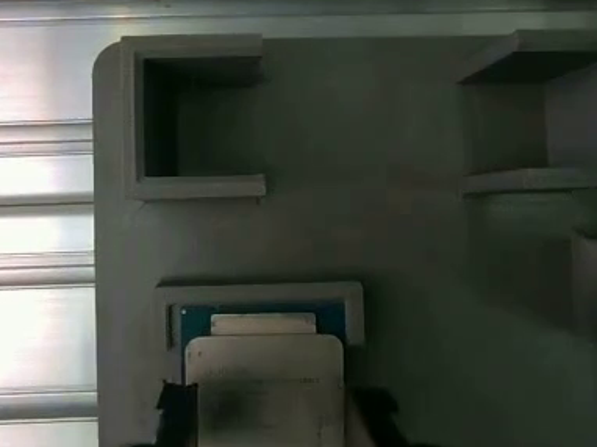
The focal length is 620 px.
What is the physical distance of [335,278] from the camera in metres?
0.18

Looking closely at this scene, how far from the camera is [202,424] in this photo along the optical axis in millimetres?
165

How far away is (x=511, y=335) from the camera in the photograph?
0.19m

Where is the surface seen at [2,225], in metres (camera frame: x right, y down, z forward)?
(-0.088, 0.001, 0.177)

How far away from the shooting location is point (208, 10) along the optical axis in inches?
7.20

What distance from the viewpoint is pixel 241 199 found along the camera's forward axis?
0.18 m

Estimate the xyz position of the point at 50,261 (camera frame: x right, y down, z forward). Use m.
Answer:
(-0.074, 0.012, 0.179)

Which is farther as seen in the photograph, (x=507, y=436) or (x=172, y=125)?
(x=507, y=436)

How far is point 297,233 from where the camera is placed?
0.18m

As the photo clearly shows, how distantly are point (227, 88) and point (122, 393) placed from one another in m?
0.09

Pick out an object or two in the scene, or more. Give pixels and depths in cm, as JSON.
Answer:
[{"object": "cpu", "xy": [264, 407], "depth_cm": 16.7}]

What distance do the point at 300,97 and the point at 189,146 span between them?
0.04m

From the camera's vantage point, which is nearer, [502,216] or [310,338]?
[310,338]

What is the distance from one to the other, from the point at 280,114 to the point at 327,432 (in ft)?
0.29

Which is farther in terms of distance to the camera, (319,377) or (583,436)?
(583,436)

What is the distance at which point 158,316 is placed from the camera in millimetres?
168

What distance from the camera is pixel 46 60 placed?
0.18m

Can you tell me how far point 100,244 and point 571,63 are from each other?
0.14 metres
